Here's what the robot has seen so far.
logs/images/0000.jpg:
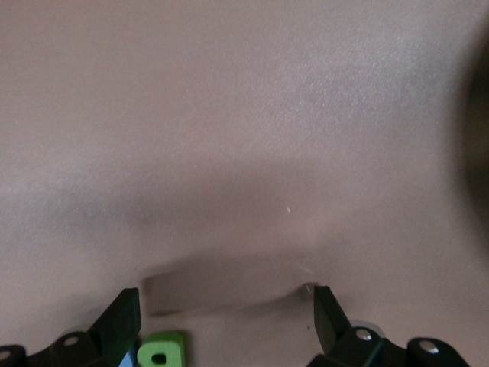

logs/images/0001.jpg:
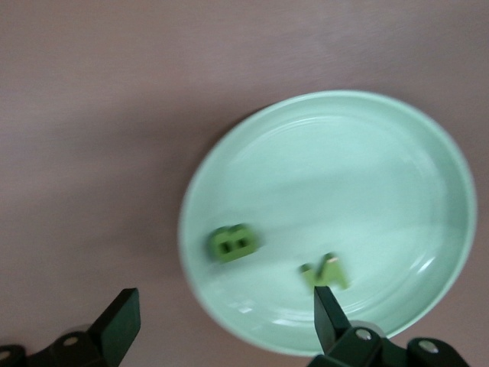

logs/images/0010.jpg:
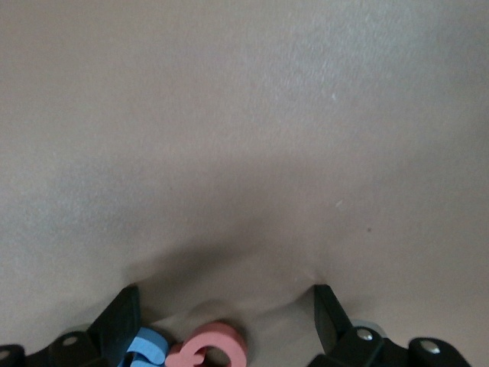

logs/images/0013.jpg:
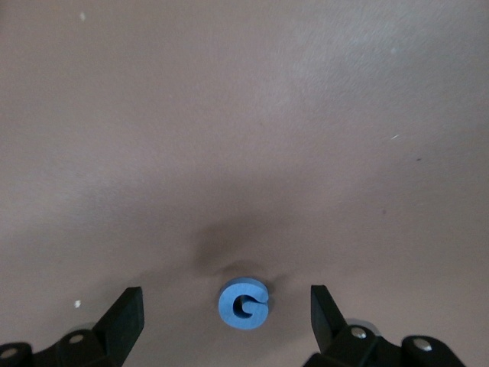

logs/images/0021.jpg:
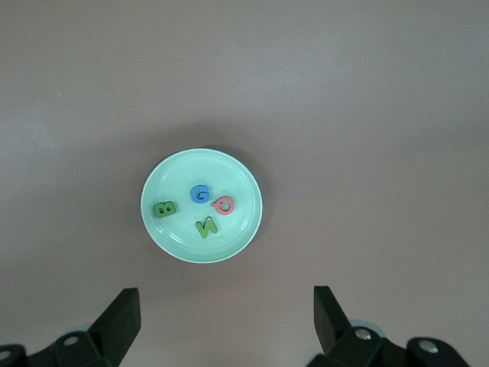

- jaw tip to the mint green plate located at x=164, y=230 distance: 37cm
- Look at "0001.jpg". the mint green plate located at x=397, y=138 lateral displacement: Right by 11cm
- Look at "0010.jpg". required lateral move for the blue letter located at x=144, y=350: Left
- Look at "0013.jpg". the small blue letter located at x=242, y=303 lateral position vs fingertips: Right by 1cm
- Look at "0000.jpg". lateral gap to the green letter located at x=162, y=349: Left by 3cm
